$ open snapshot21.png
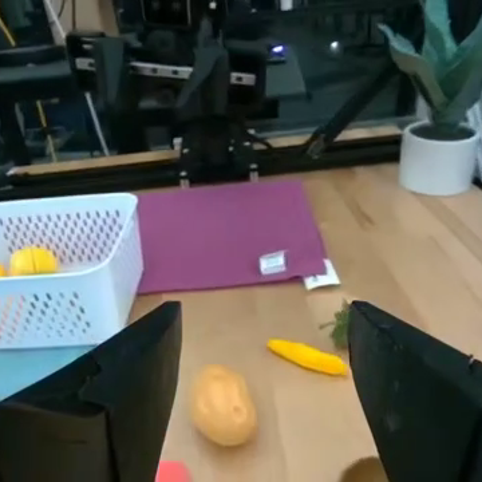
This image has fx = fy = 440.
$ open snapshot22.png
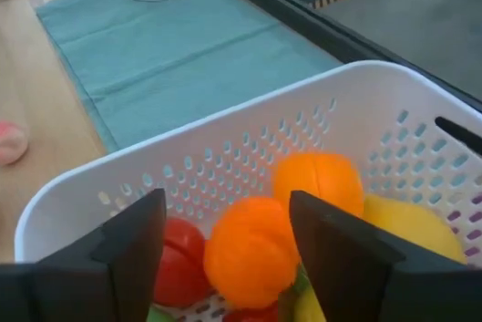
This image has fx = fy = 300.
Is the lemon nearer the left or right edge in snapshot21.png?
left
